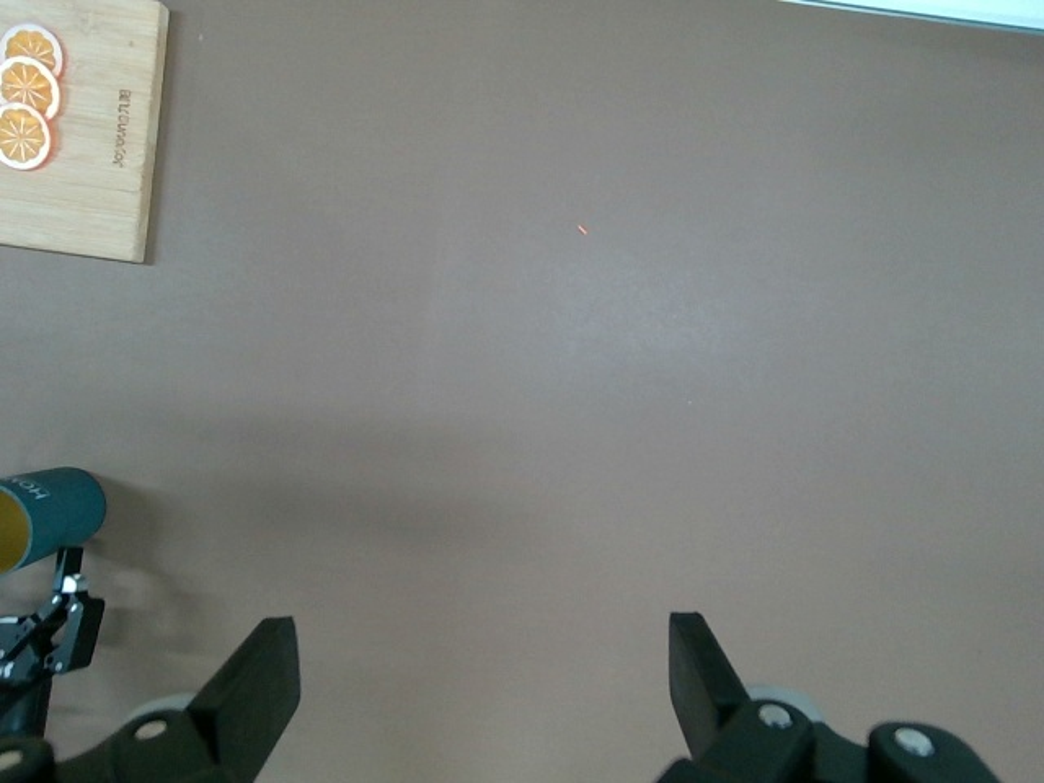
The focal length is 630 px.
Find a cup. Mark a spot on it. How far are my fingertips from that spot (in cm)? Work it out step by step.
Where the fingertips would meet: pixel (484, 623), depth ≈ 16.4 cm
Cup: pixel (53, 509), depth ≈ 54.0 cm
Forward = object depth - fingertip depth = 54.0 - 16.4 = 37.6 cm
Right of the fingertips ≈ -39.8 cm
Down from the fingertips ≈ 4.0 cm
Straight-line distance = √(forward² + right² + down²) = √(37.6² + (-39.8)² + 4.0²) = 54.9 cm
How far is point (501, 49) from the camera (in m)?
0.576
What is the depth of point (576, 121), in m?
0.581
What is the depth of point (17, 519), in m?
0.515
